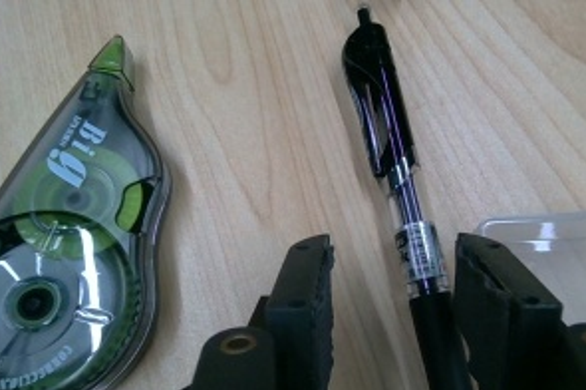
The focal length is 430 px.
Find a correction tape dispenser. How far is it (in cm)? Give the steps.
Pixel: (48, 283)
Edge pixels: (1, 190), (156, 305)
Size in pixels = sqrt((156 - 1)**2 + (305 - 190)**2) = 193 px
Real size ~ 4.8 cm
Distance from the camera = focal length * real size / size in pixels = 430 * 4.8 / 193 = 10.7 cm
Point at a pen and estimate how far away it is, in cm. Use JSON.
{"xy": [366, 52], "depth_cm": 11.4}
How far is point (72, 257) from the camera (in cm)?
10.5
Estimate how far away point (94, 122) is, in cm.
11.5
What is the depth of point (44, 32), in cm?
13.7
